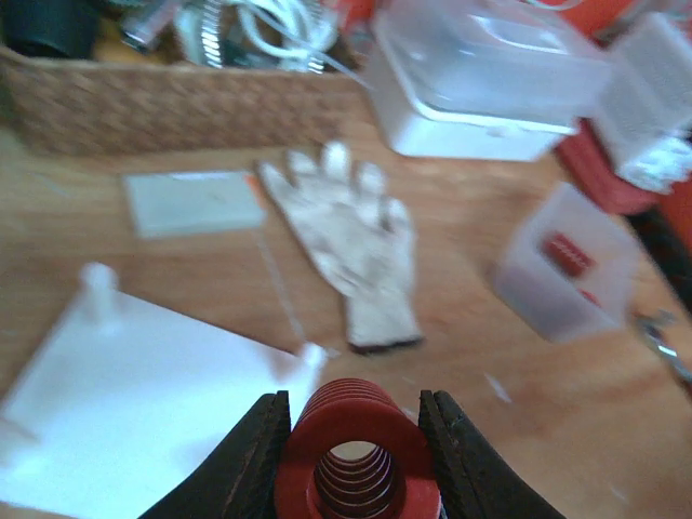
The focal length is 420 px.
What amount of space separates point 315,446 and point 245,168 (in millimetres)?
334

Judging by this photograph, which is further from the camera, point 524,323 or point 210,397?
point 524,323

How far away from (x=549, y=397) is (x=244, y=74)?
0.384m

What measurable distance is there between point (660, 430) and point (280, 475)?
500 mm

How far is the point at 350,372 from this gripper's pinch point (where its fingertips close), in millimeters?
234

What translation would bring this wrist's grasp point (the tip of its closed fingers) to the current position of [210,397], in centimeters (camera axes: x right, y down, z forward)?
(-8.9, 4.9, 16.5)

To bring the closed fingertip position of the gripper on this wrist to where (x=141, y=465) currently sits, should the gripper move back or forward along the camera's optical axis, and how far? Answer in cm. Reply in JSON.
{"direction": "forward", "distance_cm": 13.3}

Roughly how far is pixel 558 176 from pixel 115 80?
0.568 meters

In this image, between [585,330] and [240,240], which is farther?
[585,330]

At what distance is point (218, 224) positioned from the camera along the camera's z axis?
1.079 feet

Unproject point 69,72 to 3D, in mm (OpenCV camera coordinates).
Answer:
(-177, -119, 259)

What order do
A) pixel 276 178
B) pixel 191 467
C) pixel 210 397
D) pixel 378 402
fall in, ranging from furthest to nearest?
pixel 276 178 > pixel 210 397 > pixel 191 467 > pixel 378 402

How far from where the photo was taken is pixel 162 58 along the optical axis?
0.304 meters

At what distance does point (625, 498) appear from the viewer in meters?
0.369

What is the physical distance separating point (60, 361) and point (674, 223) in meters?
0.794

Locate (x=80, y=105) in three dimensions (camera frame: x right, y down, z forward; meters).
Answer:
(-0.182, -0.106, 0.278)

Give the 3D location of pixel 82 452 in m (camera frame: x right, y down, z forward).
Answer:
(-0.144, 0.100, 0.221)

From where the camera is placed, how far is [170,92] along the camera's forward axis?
0.979 ft

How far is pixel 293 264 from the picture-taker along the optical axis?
35.2cm

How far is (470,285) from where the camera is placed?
16.70 inches

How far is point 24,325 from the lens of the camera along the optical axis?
25.2 cm

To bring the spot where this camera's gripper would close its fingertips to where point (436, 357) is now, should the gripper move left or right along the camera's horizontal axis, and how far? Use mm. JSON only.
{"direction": "right", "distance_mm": 71}

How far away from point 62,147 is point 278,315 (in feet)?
0.649

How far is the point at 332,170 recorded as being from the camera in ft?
1.358

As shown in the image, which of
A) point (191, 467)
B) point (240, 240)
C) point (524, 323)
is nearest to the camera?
point (191, 467)

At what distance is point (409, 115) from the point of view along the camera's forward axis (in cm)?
43.8
